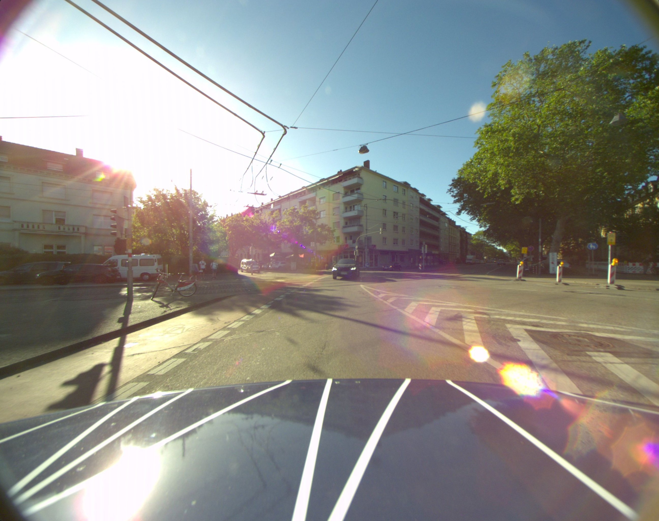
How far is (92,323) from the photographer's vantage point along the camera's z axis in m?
5.85

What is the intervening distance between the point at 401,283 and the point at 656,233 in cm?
3191

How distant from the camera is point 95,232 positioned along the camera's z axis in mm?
32511

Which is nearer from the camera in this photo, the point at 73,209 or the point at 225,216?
the point at 73,209

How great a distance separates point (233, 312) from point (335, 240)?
120 ft

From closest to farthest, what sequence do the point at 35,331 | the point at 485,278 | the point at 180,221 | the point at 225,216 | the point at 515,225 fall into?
the point at 35,331, the point at 485,278, the point at 180,221, the point at 515,225, the point at 225,216

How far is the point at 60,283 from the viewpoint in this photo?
49.6 ft

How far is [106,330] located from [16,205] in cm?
4086

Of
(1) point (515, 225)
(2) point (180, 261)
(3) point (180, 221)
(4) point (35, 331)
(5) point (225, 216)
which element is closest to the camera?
(4) point (35, 331)

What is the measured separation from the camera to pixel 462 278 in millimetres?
13606

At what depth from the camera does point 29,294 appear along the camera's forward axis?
11142 millimetres

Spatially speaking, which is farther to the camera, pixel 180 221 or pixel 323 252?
pixel 323 252

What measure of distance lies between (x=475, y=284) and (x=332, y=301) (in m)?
6.51

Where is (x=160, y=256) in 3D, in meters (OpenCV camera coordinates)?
(-15.21, -0.63, 20.68)

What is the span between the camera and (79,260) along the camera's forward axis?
19.9 m

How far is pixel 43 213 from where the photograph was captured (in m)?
29.4

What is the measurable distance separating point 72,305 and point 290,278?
13.6 metres

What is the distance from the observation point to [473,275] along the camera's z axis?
1544 cm

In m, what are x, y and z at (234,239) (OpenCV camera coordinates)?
(-20.02, -4.79, 47.89)

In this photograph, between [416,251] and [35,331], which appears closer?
[35,331]

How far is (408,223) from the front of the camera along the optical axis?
50054 mm

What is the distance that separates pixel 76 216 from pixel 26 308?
1395 inches

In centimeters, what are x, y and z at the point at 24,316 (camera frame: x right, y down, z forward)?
(-850, 147, 643)
